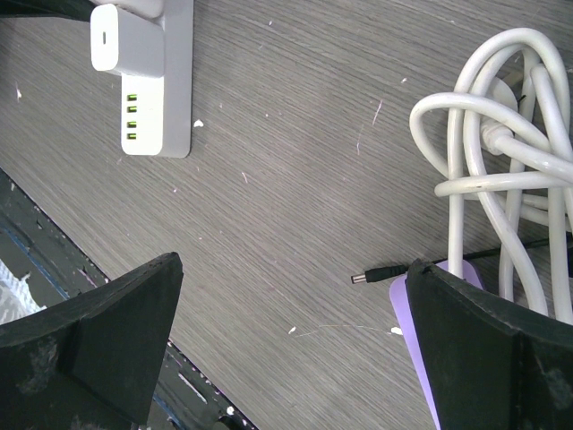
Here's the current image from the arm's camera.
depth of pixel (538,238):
21.0 centimetres
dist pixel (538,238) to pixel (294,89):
18.5 centimetres
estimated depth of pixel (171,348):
36.5 centimetres
